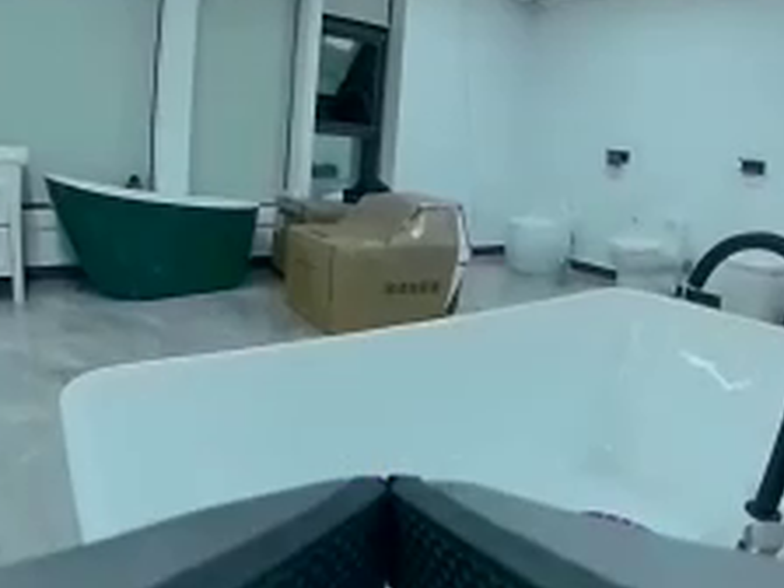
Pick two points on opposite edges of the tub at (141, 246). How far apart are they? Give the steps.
True span ≈ 106.0 cm
Edge pixels: (64, 234), (247, 259)
Apparent span = √((247 - 64)² + (259 - 234)²) = 185 px
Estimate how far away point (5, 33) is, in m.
2.719
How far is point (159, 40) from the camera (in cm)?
322.2
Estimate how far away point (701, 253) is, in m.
3.597
